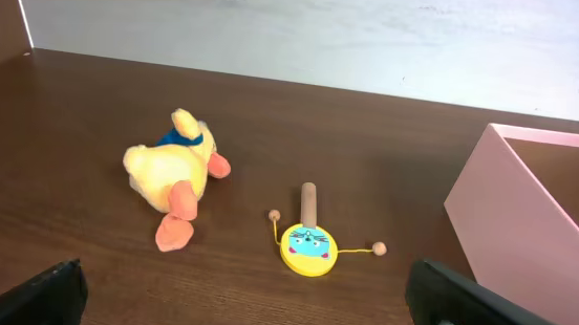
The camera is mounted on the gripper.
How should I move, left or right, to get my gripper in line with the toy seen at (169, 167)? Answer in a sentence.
The answer is left.

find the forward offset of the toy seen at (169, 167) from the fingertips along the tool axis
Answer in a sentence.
That'd be 7.8 inches.

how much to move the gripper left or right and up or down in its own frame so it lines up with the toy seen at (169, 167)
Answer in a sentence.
Go 2.8 inches left and 2.8 inches down.

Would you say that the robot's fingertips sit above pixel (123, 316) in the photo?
Yes.

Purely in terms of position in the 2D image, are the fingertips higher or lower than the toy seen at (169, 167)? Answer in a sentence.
The fingertips are lower in the 2D image.

